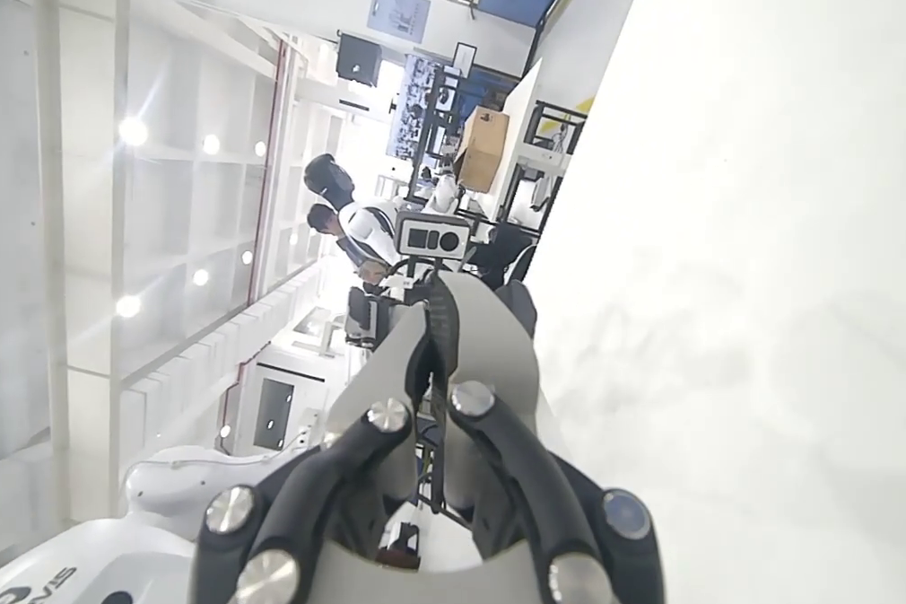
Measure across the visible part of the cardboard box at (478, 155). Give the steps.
Physical size ≈ 31.4 cm
Edges: (469, 188), (492, 110)
Size in the image = √((492 - 469)² + (188 - 110)²) = 81 px
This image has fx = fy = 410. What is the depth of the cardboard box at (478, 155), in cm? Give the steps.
Depth = focal length · physical size / size in the image = 410 · 31.4 / 81 = 158.9 cm
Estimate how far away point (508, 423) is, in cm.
8.2
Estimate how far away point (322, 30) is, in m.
3.500
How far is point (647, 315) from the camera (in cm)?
32.7
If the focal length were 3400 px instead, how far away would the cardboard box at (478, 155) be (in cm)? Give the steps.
Depth = focal length · physical size / size in the image = 3400 · 31.4 / 81 = 1318.0 cm
